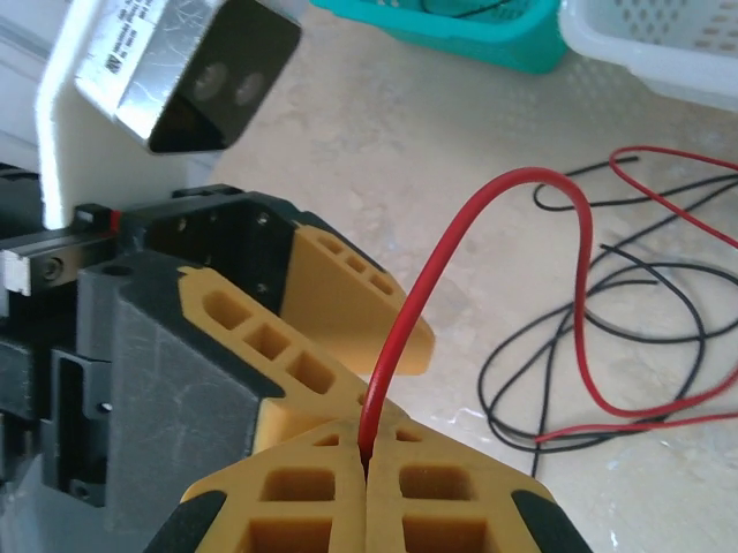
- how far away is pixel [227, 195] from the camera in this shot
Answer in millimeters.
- 156 mm
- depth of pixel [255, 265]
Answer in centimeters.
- 16.6 cm
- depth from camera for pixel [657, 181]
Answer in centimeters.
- 32.0 cm
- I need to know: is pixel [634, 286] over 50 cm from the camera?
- no
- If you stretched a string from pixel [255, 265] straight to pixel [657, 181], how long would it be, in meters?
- 0.298 m
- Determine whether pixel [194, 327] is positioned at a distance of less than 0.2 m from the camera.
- yes
